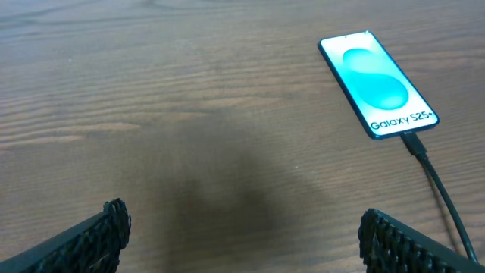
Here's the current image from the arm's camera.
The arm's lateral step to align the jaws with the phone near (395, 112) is 15.9 cm to the right.
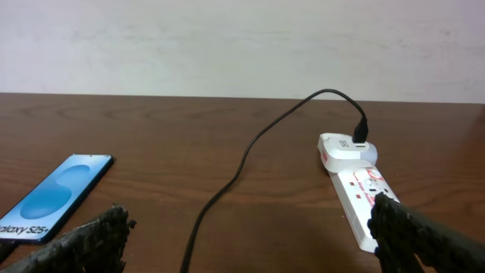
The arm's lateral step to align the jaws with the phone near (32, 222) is 24.0 cm to the left.
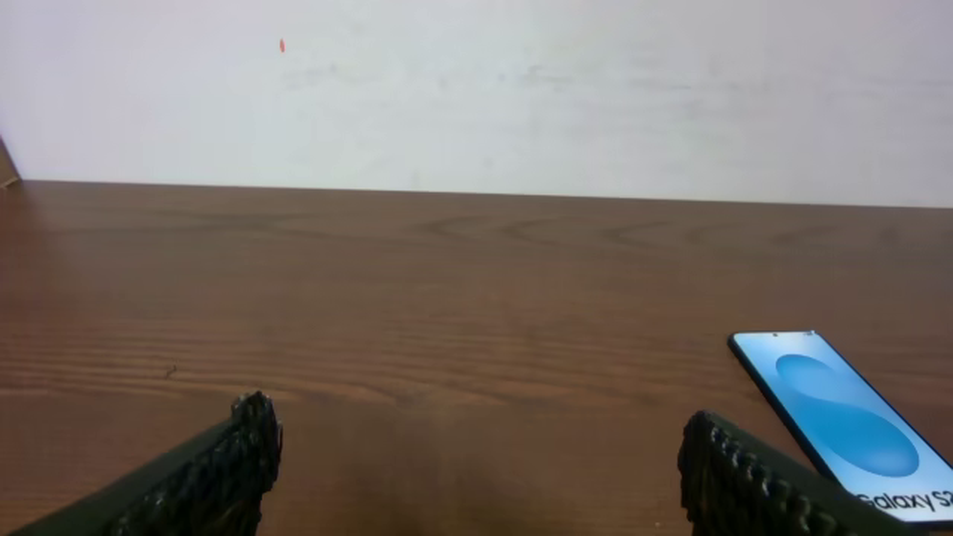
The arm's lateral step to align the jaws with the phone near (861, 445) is 23.3 cm to the right.
